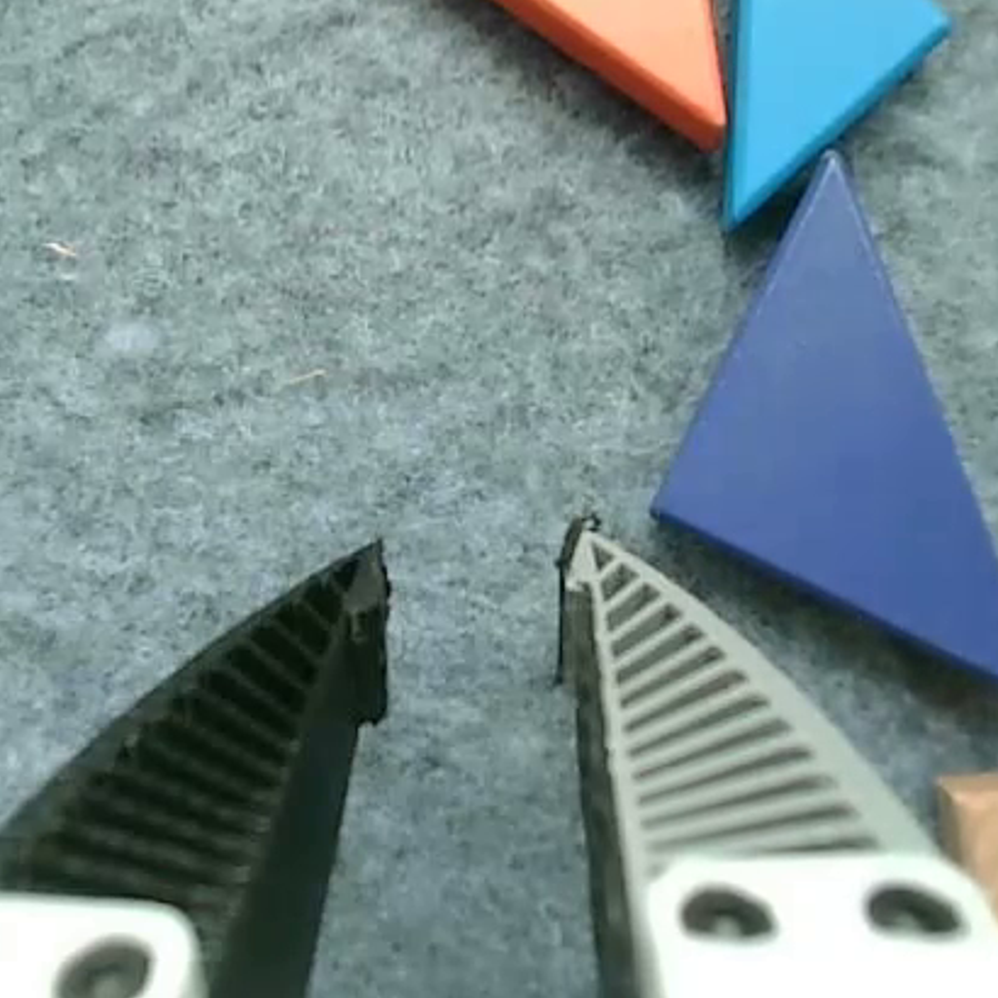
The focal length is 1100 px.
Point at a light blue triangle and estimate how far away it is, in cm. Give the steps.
Location: (831, 25)
Edge pixels: (734, 30), (943, 38)
Apparent span = √((943 − 734)² + (38 − 30)²) = 209 px
Real span ≈ 2.4 cm
Distance from the camera = focal length × real span ÷ apparent span = 1100 × 2.4 ÷ 209 = 12.6 cm
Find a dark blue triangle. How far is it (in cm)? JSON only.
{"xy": [816, 466], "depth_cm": 12.4}
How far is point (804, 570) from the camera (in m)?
0.123
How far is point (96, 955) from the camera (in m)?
0.069
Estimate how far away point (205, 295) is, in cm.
14.6
